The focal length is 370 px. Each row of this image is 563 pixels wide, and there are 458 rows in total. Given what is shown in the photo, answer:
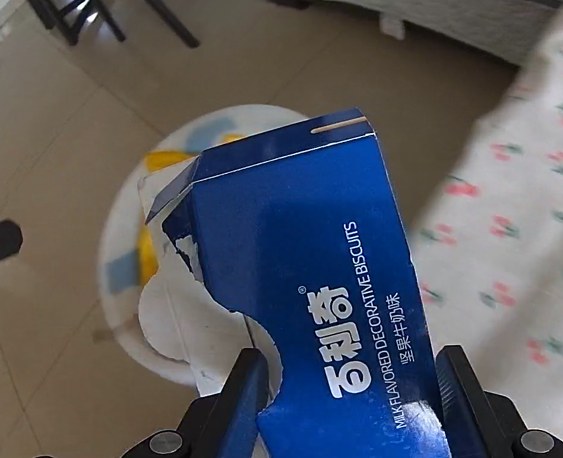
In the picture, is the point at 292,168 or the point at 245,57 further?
the point at 245,57

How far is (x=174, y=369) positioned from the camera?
0.751 ft

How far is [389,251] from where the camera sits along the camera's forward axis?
10.6cm

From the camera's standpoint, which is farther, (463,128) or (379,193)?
(463,128)

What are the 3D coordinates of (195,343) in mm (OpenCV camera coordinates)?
(-26, 33, 122)

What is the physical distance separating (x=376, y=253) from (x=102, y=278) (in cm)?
22.4

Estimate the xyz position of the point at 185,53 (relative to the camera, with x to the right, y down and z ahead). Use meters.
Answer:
(-0.232, -0.402, 0.928)

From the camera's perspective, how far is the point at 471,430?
0.075m

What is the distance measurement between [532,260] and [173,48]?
0.993 meters

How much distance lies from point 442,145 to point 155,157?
0.411 metres

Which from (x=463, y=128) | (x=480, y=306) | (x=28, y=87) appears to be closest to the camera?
(x=480, y=306)

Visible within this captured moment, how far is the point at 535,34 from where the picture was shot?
400mm

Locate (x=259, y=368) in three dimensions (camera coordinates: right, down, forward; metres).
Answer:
(-0.006, 0.036, 0.108)

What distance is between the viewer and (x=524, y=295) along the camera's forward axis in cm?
15.6

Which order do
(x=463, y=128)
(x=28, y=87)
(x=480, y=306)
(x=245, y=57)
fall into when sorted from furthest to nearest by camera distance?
(x=28, y=87) > (x=245, y=57) > (x=463, y=128) > (x=480, y=306)

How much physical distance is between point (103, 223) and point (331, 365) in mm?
753

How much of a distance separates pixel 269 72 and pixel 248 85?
0.046 metres

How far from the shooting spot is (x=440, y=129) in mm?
573

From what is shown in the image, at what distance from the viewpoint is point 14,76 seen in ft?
4.647

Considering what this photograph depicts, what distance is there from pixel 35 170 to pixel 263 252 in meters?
1.086

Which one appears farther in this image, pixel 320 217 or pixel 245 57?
pixel 245 57

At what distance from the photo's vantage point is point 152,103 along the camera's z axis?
0.884 meters

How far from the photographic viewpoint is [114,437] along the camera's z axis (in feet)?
1.892
